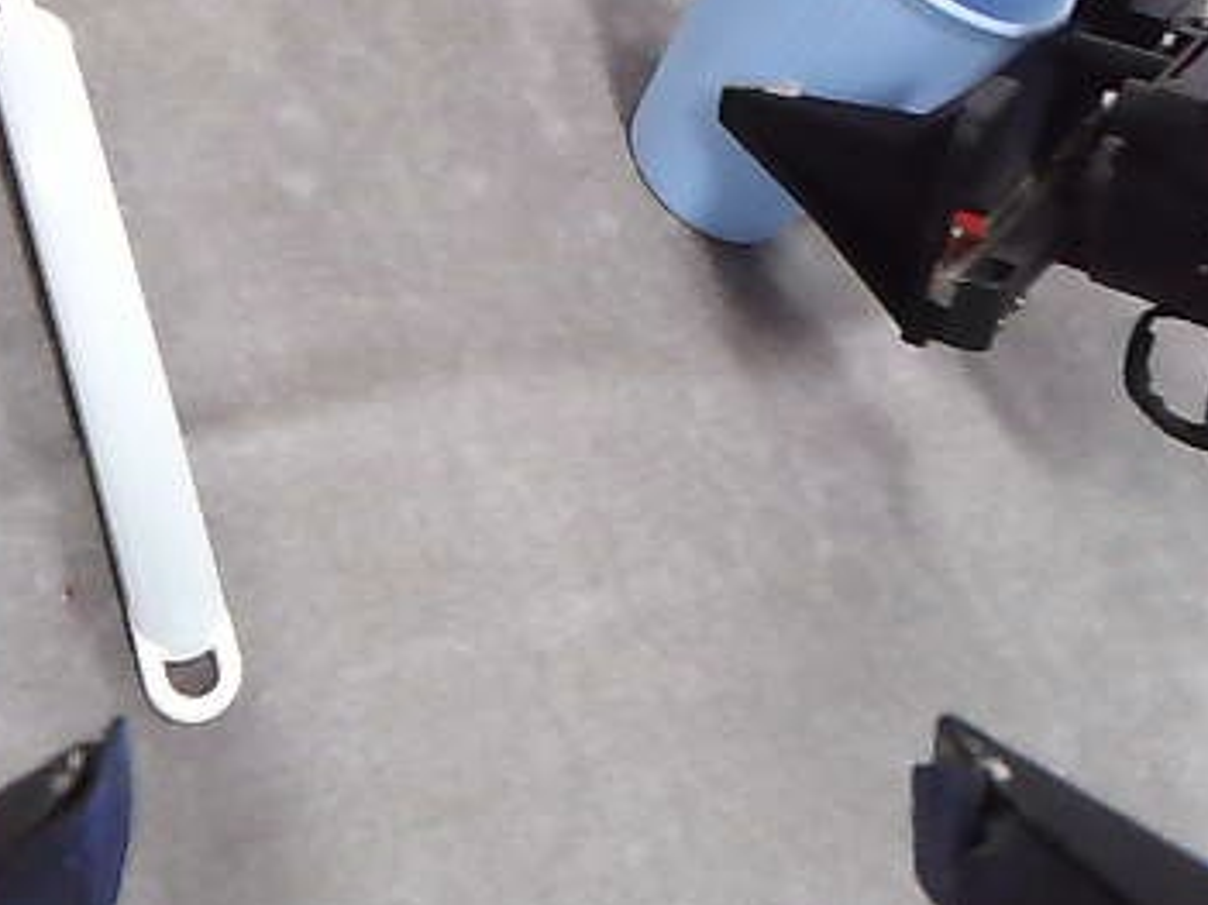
- To pick up the handle, how wide is it across? (Unit: cm) Reply in plain English.
- Approximately 1.8 cm.
